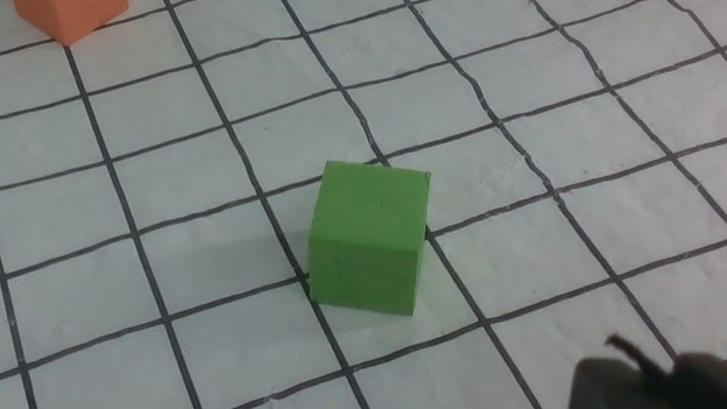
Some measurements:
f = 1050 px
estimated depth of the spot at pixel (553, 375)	349 millimetres.
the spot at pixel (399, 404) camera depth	339 millimetres.
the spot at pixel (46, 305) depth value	357 millimetres.
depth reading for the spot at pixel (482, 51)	453 millimetres.
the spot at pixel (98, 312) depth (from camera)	356 millimetres.
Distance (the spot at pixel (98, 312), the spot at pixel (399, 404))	106 millimetres.
